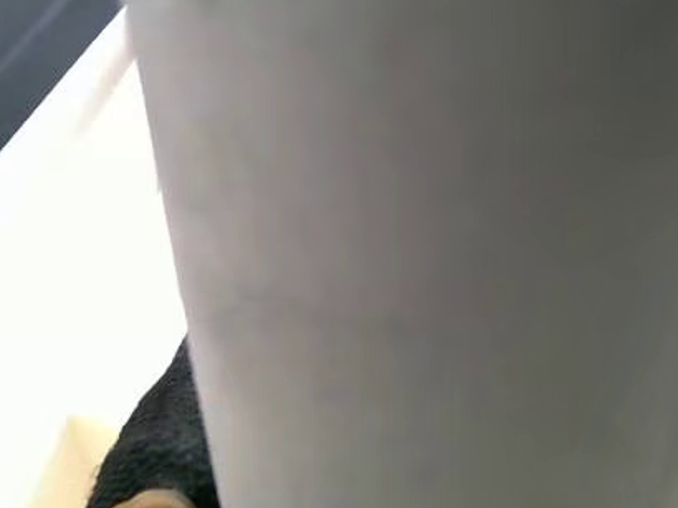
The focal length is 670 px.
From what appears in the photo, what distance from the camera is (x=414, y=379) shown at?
0.162 feet

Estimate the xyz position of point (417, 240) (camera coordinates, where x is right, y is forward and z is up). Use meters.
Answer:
(0.005, 0.045, 0.001)

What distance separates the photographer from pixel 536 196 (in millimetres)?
42

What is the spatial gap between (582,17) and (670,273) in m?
0.018

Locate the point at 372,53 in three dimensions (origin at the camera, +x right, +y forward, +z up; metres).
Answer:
(0.002, 0.041, 0.012)

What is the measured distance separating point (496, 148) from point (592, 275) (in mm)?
11

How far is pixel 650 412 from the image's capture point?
49 millimetres

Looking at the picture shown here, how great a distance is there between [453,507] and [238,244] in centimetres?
2.8

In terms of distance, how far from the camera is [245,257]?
0.051 metres

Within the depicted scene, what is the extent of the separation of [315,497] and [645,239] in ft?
0.115

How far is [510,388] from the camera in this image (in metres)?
0.048

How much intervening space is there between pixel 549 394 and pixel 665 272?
0.039 feet

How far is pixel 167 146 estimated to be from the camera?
52 mm

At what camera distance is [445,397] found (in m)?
0.049

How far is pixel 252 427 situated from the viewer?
0.193ft

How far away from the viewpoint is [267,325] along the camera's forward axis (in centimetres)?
5.2

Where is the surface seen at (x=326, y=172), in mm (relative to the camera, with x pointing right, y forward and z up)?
(-1, 44, 5)
